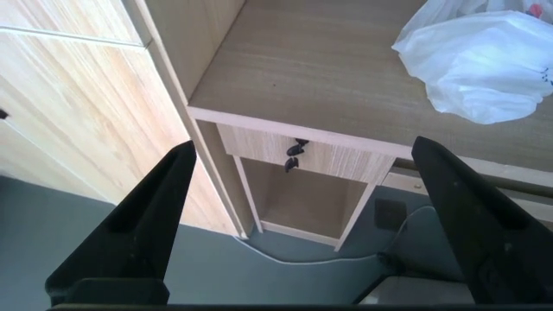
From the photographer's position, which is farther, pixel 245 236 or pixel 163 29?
pixel 245 236

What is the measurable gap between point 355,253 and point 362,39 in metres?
0.759

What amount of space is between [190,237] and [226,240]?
0.138 metres

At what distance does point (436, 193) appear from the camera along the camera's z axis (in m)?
0.109

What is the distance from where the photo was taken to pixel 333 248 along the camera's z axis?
1.020 metres

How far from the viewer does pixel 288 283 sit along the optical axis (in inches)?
38.09

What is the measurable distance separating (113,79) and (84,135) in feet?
0.778

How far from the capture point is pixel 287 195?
0.993m

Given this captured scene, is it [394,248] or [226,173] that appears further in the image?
[394,248]

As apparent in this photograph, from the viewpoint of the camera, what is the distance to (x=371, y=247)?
3.329ft

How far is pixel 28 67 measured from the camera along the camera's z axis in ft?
1.338

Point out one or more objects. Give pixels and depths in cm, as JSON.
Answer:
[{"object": "bag", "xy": [485, 60], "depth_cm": 33.3}, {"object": "key", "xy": [293, 162], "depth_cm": 46.3}]

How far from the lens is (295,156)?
493 mm

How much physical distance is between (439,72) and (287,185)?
0.706 metres

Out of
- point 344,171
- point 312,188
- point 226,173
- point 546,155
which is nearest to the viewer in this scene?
point 546,155

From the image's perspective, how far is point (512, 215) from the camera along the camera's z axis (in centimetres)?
8.3

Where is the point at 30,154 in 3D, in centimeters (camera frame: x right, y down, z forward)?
(-64.0, -1.9, 72.9)

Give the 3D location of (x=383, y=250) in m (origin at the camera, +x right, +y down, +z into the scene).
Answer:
(0.384, 0.321, 1.006)
